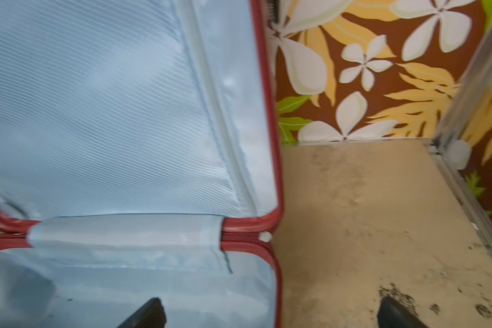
measured fingertip distance to the suitcase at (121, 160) ... 22 centimetres
gap fingertips the zipper at (186, 11) ... 17 centimetres
